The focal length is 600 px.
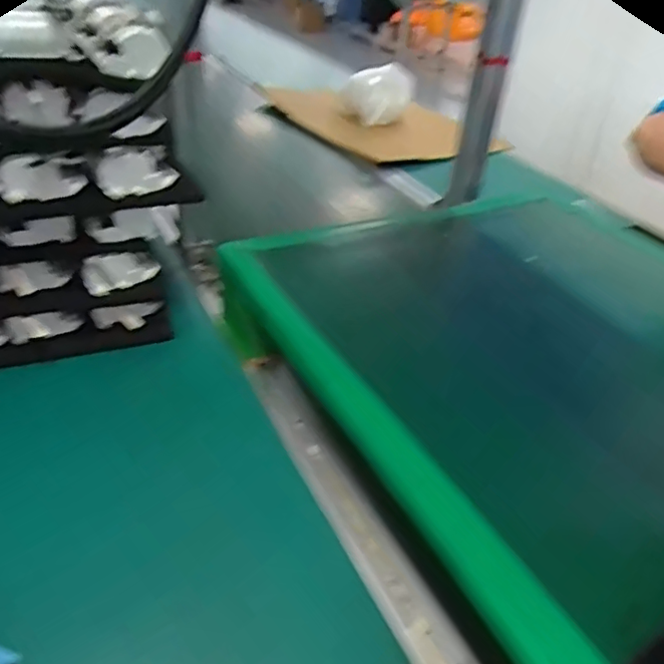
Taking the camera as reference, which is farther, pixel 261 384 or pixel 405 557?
pixel 261 384

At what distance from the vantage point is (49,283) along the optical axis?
634mm

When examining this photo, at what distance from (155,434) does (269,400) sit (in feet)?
0.54

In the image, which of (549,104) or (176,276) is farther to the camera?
(549,104)

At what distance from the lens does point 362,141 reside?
1519mm

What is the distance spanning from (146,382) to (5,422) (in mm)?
161

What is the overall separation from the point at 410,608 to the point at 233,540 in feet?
1.16

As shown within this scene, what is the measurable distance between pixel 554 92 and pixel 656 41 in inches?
10.97

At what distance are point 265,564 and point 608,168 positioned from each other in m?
1.48

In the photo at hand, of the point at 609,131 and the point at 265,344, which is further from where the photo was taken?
the point at 609,131

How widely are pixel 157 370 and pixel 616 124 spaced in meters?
1.52

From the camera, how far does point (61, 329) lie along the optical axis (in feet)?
2.17

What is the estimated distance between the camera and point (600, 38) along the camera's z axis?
1.56 metres

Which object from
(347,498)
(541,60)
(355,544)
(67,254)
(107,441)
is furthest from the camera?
(541,60)

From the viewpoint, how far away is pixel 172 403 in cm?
70.3

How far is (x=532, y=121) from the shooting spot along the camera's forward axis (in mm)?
1642

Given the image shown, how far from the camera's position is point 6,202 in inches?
22.42

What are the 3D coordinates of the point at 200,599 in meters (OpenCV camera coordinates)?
(-0.170, 0.344, 0.770)

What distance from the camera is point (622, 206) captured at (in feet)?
5.64

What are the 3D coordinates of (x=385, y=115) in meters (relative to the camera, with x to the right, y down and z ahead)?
(0.120, -0.484, 1.339)

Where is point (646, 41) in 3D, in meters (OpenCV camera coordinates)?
(0.824, -0.761, 1.567)

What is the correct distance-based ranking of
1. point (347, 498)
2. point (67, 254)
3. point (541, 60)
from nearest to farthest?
point (347, 498) < point (67, 254) < point (541, 60)

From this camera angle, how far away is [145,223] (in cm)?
63.7
